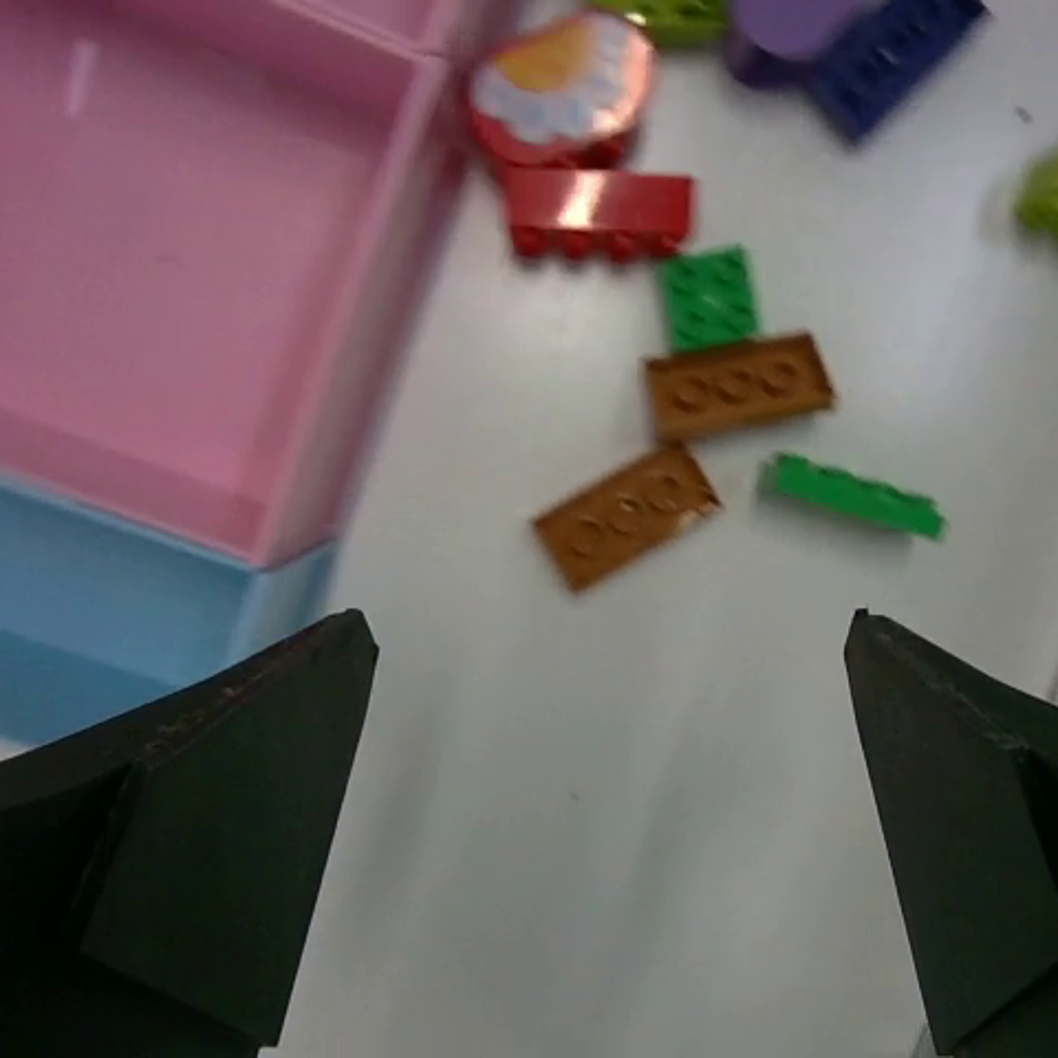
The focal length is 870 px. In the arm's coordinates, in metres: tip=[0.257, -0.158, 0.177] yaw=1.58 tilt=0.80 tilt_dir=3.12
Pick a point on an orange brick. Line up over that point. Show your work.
Orange brick: pixel (649, 501)
Spot straight below the gripper: (609, 546)
Offset right in the picture: about 0.014 m
Offset up in the picture: about 0.016 m
Picture right, in the arm's axes = (cos(yaw), sin(yaw)) = (cos(1.58), sin(1.58)) = (-0.009, 1.000)
Picture up, in the arm's axes = (-sin(yaw), cos(yaw)) = (-1.000, -0.009)
Move = offset right * picture right + offset up * picture up = 0.014 * (-0.009, 1.000) + 0.016 * (-1.000, -0.009) = (-0.016, 0.014) m
Target = tip + move = (0.257, -0.158) + (-0.016, 0.014) = (0.241, -0.144) m
Distance to move = sqrt((-0.016)^2 + 0.014^2) = 0.021 m
Lined up before moving (within 0.02 m)? 0.021 >= 0.02, so no
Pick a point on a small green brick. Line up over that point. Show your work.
Small green brick: pixel (708, 292)
Spot straight below the gripper: (609, 546)
Offset right in the picture: about 0.036 m
Offset up in the picture: about 0.089 m
Picture right, in the arm's axes = (cos(yaw), sin(yaw)) = (cos(1.58), sin(1.58)) = (-0.009, 1.000)
Picture up, in the arm's axes = (-sin(yaw), cos(yaw)) = (-1.000, -0.009)
Move = offset right * picture right + offset up * picture up = 0.036 * (-0.009, 1.000) + 0.089 * (-1.000, -0.009) = (-0.089, 0.035) m
Target = tip + move = (0.257, -0.158) + (-0.089, 0.035) = (0.168, -0.123) m
Distance to move = sqrt((-0.089)^2 + 0.035^2) = 0.096 m
Lined up before moving (within 0.02 m)? 0.096 >= 0.02, so no
